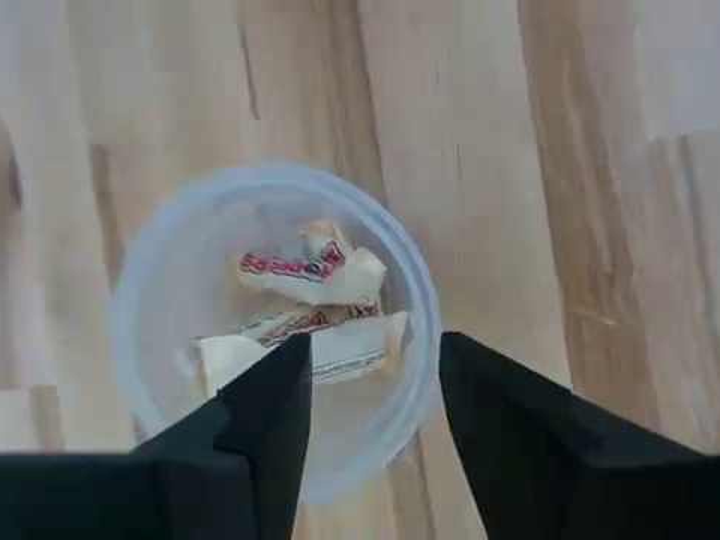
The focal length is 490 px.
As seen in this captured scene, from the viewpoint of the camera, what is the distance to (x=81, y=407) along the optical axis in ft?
0.885

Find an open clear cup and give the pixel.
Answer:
(186, 288)

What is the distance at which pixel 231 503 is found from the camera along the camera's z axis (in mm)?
50

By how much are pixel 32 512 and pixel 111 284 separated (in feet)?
0.856

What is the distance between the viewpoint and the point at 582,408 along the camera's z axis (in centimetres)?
7.1

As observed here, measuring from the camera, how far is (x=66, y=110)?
275mm

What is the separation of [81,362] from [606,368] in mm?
278

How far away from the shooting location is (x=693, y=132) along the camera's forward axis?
22.6 centimetres

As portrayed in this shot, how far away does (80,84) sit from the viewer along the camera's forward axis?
0.901 ft

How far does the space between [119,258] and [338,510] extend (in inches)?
7.13

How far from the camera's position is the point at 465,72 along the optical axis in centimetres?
24.2

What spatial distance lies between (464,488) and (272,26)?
0.845ft

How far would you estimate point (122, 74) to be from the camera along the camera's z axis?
271 mm

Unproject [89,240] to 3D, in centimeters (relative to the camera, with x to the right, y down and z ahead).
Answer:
(-15.6, -1.7, 27.1)

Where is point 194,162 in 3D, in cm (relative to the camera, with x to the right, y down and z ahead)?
(-9.1, -5.9, 26.3)
